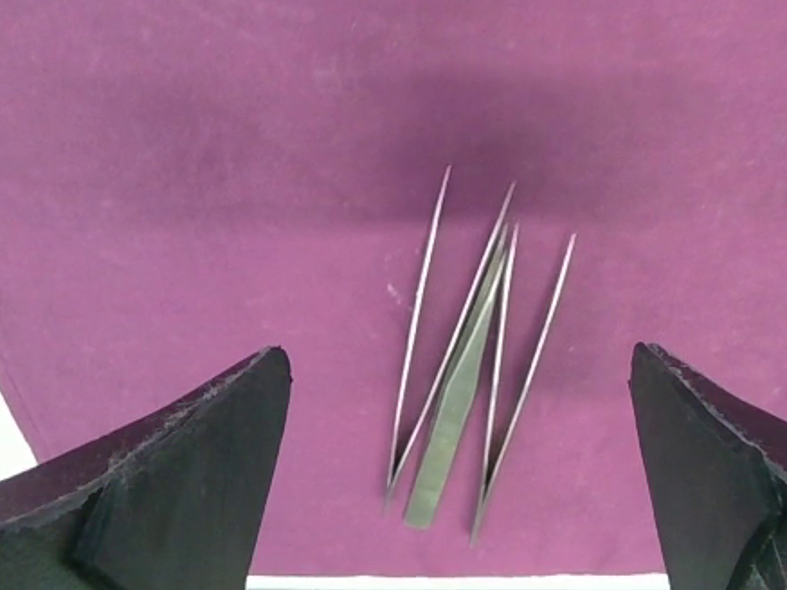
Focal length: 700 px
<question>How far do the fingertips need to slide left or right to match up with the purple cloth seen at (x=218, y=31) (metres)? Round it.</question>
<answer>Should be 0.06 metres to the left.</answer>
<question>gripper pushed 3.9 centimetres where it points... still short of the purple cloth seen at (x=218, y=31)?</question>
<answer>yes</answer>
